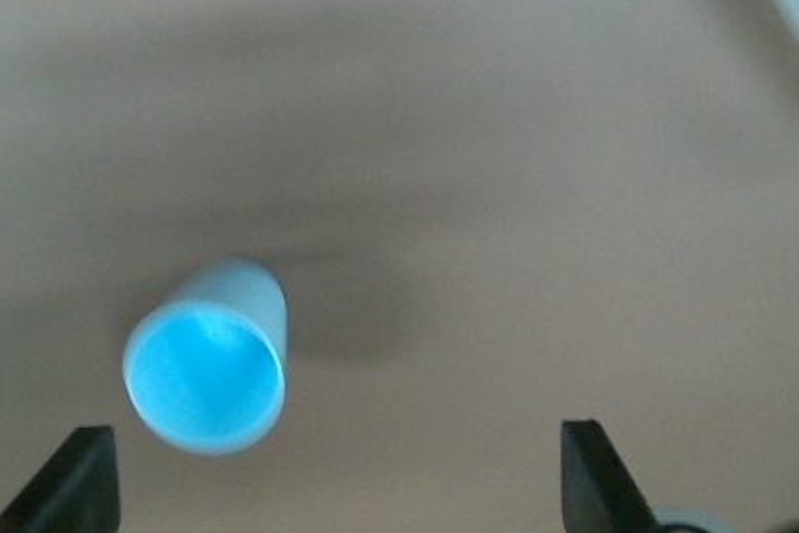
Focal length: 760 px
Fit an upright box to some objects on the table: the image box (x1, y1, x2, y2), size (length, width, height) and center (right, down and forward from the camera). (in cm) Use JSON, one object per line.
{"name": "blue cup", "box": [123, 260, 287, 455], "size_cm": [8.0, 7.6, 8.1], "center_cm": [-9.6, 4.2, 41.3]}

